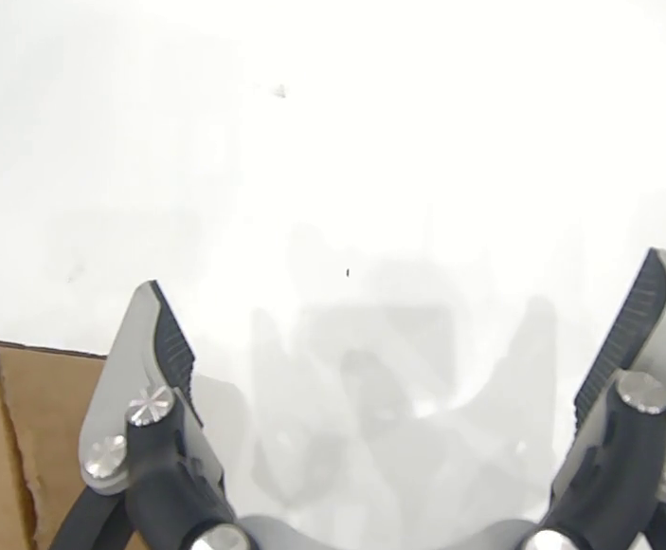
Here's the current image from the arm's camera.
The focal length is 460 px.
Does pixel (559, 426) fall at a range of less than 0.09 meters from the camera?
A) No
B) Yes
A
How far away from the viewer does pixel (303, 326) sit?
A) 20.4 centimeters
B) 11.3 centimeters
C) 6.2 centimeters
A
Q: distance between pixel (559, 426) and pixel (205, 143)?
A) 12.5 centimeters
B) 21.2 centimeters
B
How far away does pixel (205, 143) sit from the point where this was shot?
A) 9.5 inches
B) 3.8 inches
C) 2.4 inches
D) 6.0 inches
A
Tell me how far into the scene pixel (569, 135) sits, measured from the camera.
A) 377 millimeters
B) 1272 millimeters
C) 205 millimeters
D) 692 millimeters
C
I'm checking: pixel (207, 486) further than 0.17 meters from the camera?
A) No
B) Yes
A
